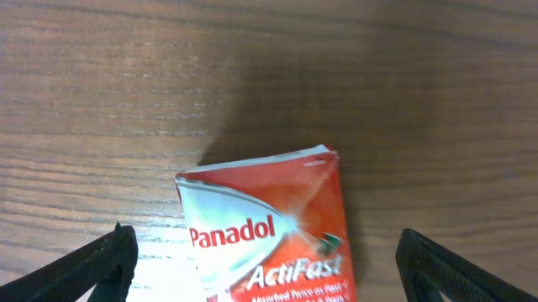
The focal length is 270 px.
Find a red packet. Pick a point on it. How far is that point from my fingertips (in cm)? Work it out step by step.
Where the fingertips would meet: pixel (265, 249), depth ≈ 9.5 cm
Red packet: pixel (262, 205), depth ≈ 11.1 cm
Ahead = object depth - fingertip depth = 11.1 - 9.5 = 1.6 cm
Right of the fingertips ≈ -0.1 cm
Down from the fingertips ≈ -1.2 cm
Total distance = √(ahead² + right² + down²) = √(1.6² + (-0.1)² + (-1.2)²) = 2.0 cm
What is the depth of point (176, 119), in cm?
14.6
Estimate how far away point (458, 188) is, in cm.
14.4
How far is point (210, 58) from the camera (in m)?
0.145
